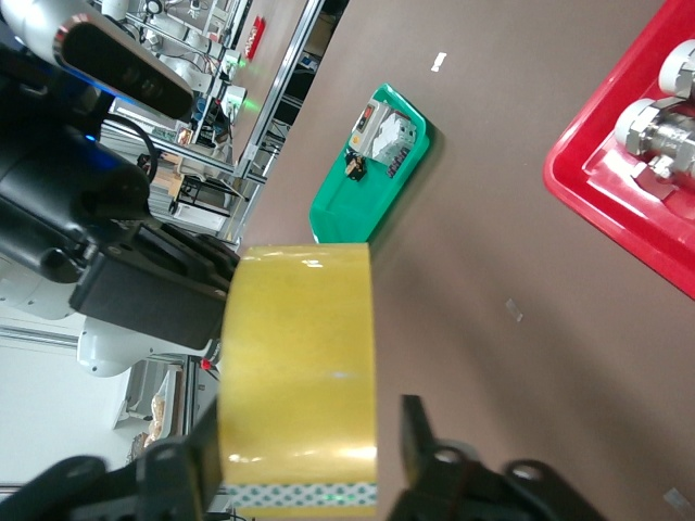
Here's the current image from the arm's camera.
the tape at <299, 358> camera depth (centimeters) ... 13.4
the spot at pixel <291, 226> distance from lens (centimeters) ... 114.4
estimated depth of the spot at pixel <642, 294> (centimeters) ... 34.4
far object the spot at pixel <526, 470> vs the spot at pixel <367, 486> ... spot at pixel <367, 486>
